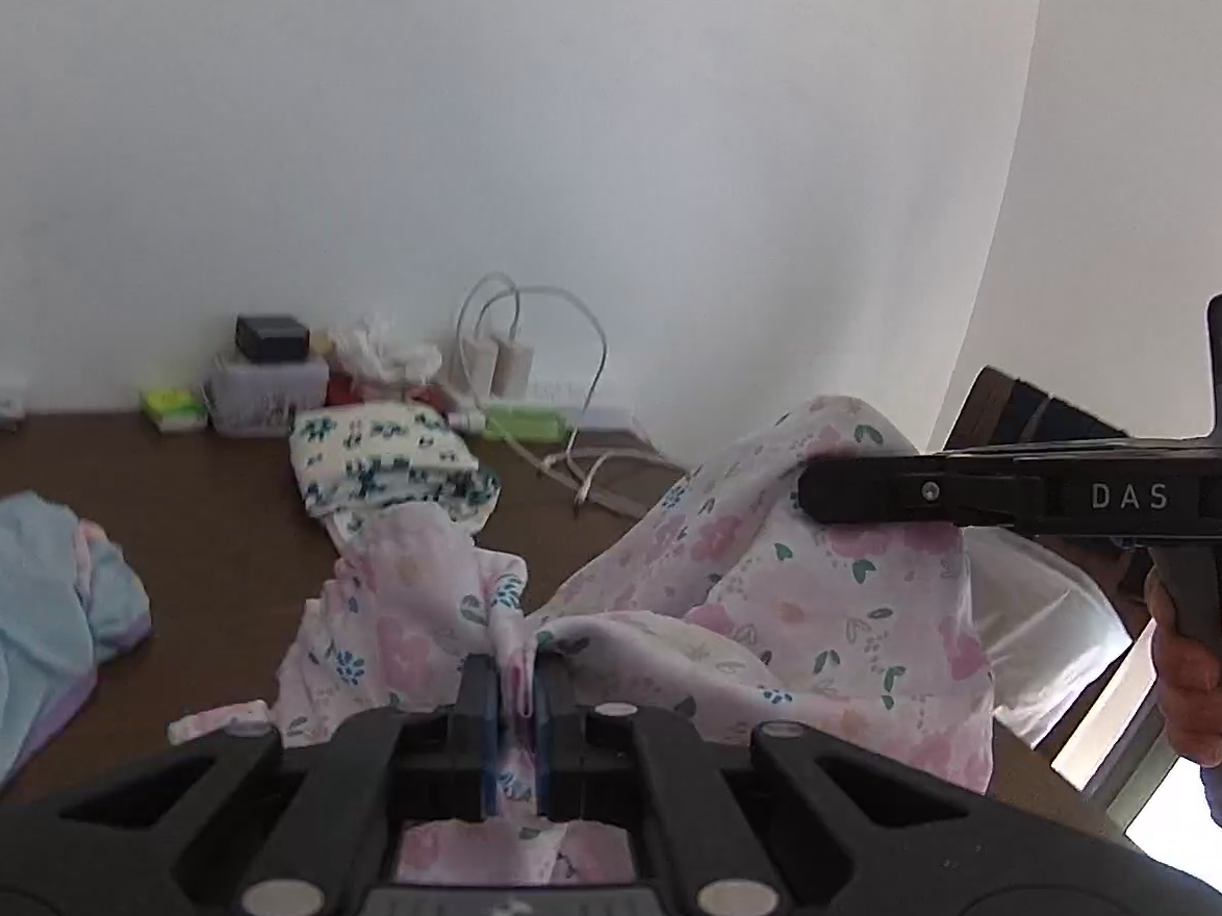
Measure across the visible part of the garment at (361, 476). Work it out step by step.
Actual size ≈ 13.4 cm
Opposite edges: (299, 486), (475, 458)
Size in pixels = √((475 - 299)² + (486 - 458)²) = 178 px
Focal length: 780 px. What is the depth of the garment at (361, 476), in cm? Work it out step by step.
Distance from the camera = focal length × actual size / size in pixels = 780 × 13.4 / 178 = 58.7 cm
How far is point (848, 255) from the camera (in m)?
0.958
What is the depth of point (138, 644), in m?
0.409
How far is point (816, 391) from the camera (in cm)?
104.7
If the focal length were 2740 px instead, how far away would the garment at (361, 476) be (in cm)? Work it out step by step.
Distance from the camera = focal length × actual size / size in pixels = 2740 × 13.4 / 178 = 206.3 cm
